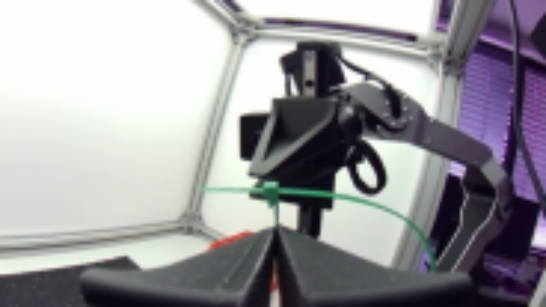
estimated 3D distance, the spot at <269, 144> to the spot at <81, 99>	58.9 centimeters
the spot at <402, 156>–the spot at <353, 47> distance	37.6 centimeters
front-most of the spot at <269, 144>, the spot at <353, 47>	the spot at <269, 144>
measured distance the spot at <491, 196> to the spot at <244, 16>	90.5 centimeters
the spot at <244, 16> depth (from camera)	89.8 centimeters
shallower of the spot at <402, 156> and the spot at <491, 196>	the spot at <491, 196>
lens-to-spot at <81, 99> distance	53.3 centimeters
